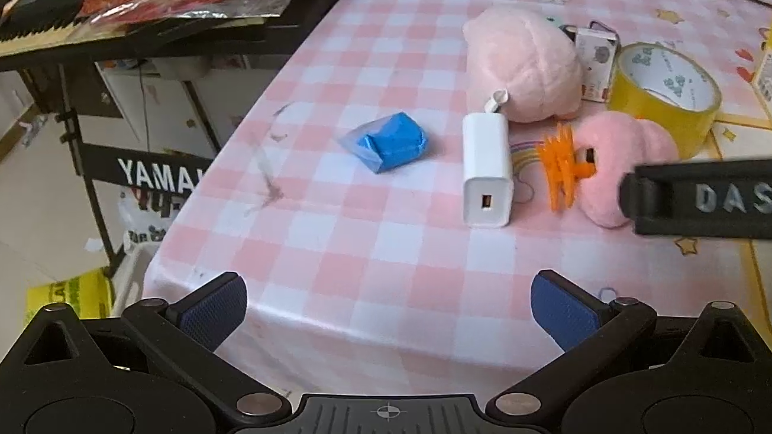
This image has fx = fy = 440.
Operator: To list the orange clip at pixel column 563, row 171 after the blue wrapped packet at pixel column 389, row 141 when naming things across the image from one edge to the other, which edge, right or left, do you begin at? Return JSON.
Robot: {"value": "left"}
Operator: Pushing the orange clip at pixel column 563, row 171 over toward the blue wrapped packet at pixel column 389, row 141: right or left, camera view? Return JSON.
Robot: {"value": "left"}
